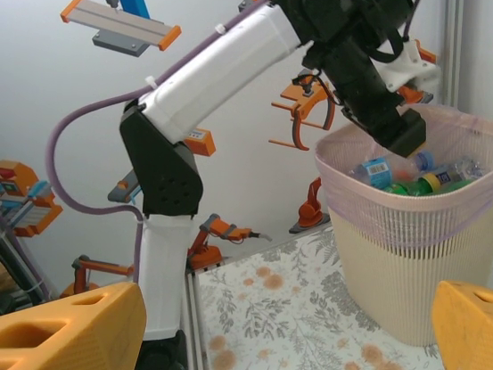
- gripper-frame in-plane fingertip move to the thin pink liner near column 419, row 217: Right 15.3 centimeters, down 15.3 centimeters.
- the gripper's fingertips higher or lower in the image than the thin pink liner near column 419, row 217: Lower.
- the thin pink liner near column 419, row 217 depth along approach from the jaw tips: 26.9 centimeters.
